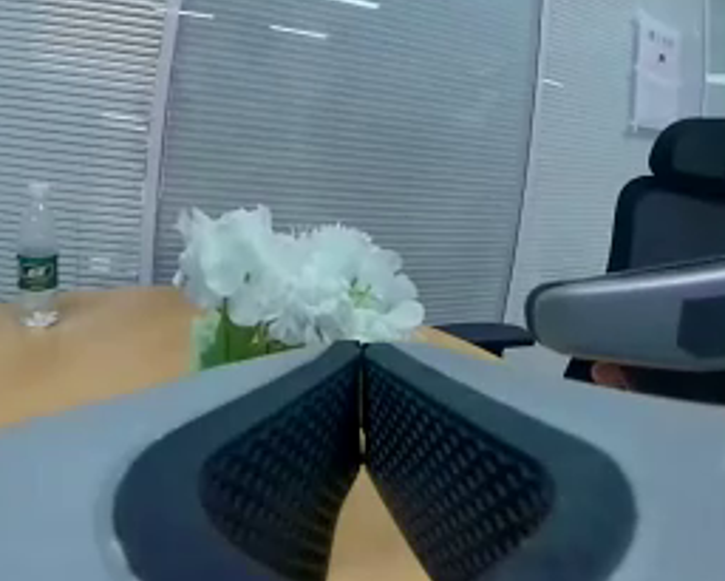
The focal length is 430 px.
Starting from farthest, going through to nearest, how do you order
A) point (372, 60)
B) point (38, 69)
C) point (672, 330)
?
point (372, 60), point (38, 69), point (672, 330)

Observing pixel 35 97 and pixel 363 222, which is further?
pixel 363 222

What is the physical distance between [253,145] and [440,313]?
0.76m

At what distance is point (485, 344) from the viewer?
3.034 ft

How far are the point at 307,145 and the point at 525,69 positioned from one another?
0.75m

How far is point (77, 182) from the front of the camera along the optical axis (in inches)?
34.31

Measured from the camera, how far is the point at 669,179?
2.656ft

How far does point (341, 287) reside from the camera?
0.23m

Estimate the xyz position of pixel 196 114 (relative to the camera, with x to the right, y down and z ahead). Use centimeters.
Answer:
(-39.8, -39.3, 90.5)

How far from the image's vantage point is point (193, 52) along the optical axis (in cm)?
84.5

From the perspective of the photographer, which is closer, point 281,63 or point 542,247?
point 281,63

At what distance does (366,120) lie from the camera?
1053 millimetres

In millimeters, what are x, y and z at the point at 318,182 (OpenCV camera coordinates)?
(-114, -271, 1070)

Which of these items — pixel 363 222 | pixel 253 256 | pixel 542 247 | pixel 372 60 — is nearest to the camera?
pixel 253 256

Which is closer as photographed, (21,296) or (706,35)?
(21,296)

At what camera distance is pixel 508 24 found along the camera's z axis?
109.4 centimetres

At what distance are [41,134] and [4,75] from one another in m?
0.17

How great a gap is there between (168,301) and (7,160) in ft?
1.72

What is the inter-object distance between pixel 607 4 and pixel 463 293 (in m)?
1.20

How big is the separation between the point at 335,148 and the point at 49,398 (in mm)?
824

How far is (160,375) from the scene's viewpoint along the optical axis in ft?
1.98

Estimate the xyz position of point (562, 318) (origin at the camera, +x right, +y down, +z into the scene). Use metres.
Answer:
(0.068, 0.012, 0.145)

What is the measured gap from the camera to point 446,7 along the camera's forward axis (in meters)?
1.01
